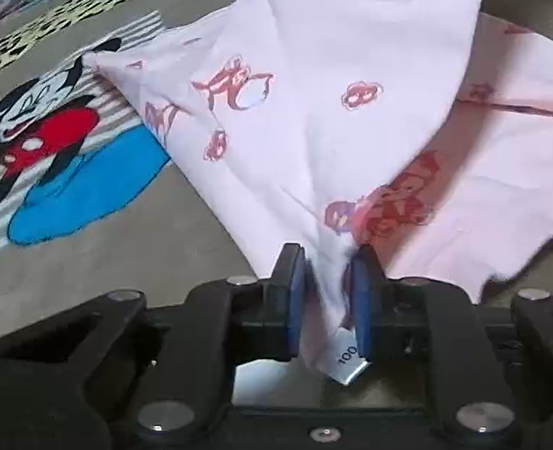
the point at (x=78, y=107) vs the point at (x=517, y=40) nearer camera:
the point at (x=517, y=40)
the point at (x=212, y=7) distance from viewpoint:
46 centimetres
measured depth of the point at (x=242, y=415):
7 centimetres
straight-line distance the point at (x=212, y=7) to the point at (x=242, y=415):
45 centimetres
